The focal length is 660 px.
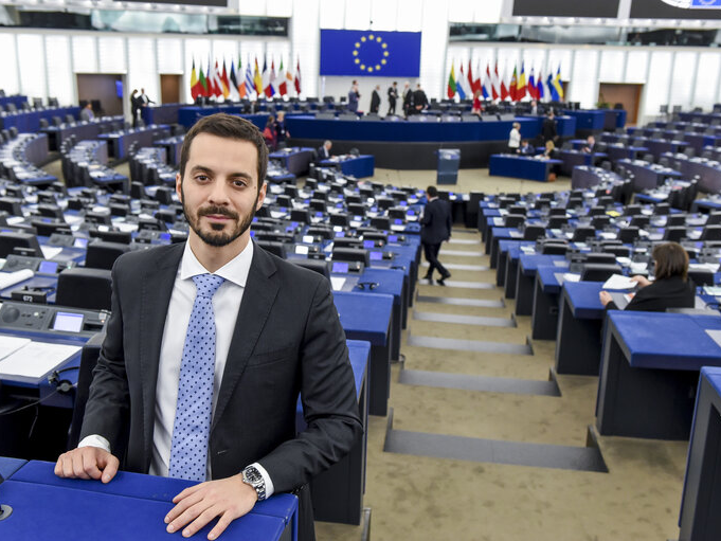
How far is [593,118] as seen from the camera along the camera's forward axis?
2474 centimetres

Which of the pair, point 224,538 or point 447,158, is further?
point 447,158

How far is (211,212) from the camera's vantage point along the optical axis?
4.98 feet

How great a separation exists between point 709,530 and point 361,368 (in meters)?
1.50

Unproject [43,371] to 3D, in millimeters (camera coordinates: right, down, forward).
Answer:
(-1445, 459, 3008)

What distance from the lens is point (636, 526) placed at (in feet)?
11.2

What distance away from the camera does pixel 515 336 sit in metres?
7.37

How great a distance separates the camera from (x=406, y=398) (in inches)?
206

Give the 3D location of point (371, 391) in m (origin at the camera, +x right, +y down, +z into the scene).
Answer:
(0.07, 0.84, 4.60)

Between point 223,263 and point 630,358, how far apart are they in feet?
8.10

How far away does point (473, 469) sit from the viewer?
3983 millimetres

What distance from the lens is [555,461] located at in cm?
420

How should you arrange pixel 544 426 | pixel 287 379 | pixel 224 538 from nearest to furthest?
pixel 224 538 < pixel 287 379 < pixel 544 426

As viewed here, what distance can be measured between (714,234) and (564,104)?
17819mm

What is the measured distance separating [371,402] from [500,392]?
4.55 feet

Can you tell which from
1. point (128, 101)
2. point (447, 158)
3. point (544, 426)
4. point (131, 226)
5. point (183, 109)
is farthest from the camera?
point (128, 101)

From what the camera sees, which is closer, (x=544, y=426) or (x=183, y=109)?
(x=544, y=426)

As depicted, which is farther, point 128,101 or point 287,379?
point 128,101

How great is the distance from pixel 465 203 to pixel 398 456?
12.1m

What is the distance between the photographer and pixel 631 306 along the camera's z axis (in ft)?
15.0

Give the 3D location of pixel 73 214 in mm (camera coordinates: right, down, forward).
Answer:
(-3771, -737, 8662)

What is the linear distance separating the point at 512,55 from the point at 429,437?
1100 inches

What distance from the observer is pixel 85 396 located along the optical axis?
7.83 ft
